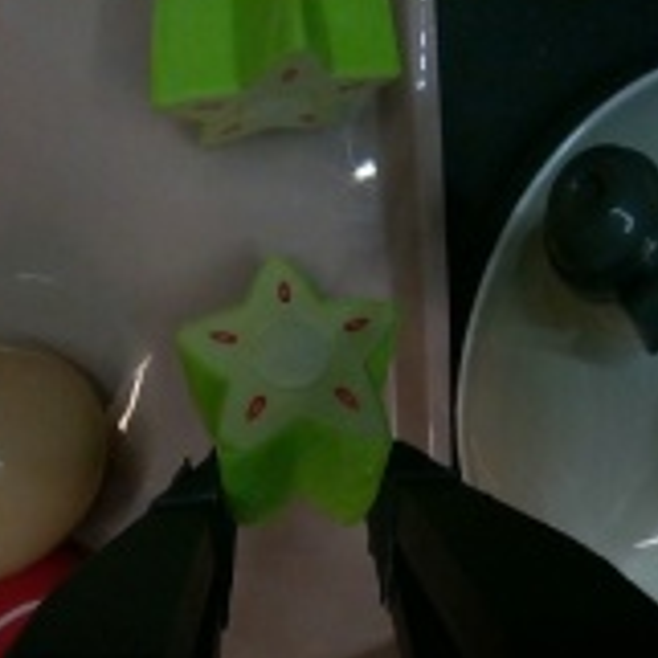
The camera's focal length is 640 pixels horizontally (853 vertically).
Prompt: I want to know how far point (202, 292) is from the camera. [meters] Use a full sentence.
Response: Along the camera's viewing axis, point (202, 292) is 0.189 meters out.

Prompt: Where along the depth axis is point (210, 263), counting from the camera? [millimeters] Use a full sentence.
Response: The depth of point (210, 263) is 188 millimeters.

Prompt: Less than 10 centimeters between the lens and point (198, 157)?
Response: Nope

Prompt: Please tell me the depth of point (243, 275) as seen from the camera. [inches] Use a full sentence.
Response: Relative to the camera, point (243, 275) sits at a depth of 7.5 inches.

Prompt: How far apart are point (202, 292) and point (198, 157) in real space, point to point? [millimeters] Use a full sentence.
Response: The Euclidean distance from point (202, 292) to point (198, 157) measures 29 millimeters.

